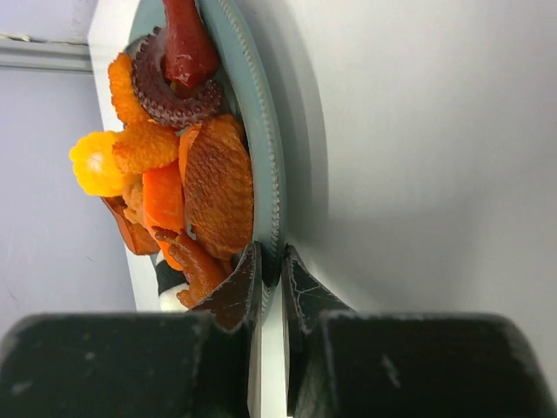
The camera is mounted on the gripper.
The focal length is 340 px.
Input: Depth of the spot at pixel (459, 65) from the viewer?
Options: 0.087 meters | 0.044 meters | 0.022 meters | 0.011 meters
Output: 0.087 meters
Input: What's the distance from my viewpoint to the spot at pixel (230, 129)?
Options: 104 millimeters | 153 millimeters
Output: 153 millimeters
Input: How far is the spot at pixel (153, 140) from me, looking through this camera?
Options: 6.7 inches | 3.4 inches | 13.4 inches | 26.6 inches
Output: 6.7 inches
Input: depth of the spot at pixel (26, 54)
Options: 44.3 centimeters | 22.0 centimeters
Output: 44.3 centimeters
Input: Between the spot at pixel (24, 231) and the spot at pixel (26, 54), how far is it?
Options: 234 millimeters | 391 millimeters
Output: 234 millimeters
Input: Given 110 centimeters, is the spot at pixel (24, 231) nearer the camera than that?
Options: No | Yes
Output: Yes
